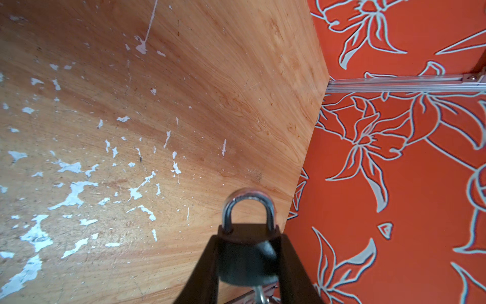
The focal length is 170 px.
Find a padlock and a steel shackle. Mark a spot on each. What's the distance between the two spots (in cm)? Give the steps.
Padlock: at (248, 245), depth ~ 7.9 cm
Steel shackle: at (247, 193), depth ~ 8.3 cm
Offset in the image plane ~ 2.2 cm
Depth offset = 8.3 - 7.9 = 0.4 cm
Straight-line distance = sqrt(offset in the image plane**2 + depth offset**2) = sqrt(2.2**2 + 0.4**2) = 2.2 cm
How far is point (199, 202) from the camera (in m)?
0.28
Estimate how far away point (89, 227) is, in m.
0.18
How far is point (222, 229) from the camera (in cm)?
8.9
